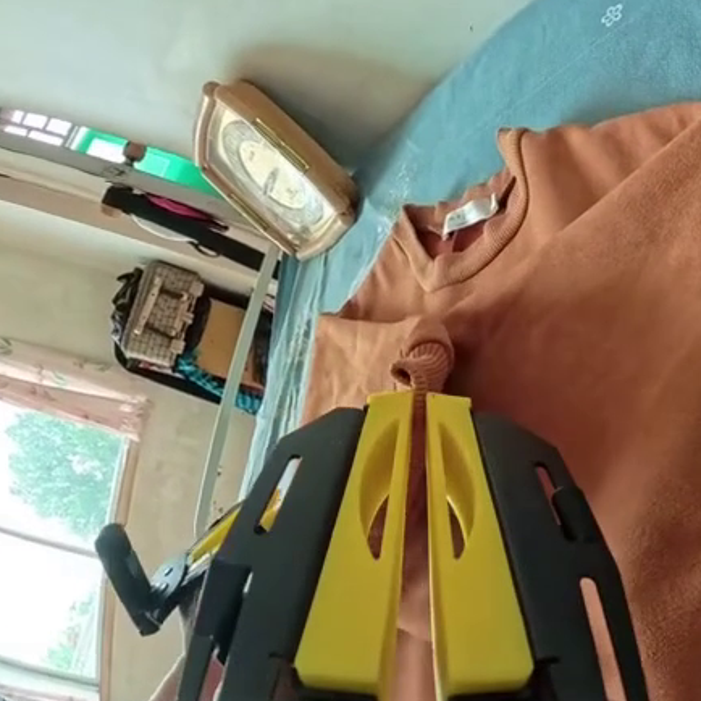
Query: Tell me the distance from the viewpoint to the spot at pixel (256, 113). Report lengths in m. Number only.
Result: 0.845
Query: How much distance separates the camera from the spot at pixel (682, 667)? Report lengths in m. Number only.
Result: 0.112
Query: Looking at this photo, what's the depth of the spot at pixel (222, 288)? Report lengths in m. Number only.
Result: 3.071
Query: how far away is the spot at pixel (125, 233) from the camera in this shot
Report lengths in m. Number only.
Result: 2.370
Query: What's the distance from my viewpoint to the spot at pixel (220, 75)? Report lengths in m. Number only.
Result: 0.871
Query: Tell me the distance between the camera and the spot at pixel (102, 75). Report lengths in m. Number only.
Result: 0.940
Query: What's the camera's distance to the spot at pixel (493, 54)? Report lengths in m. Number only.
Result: 0.529
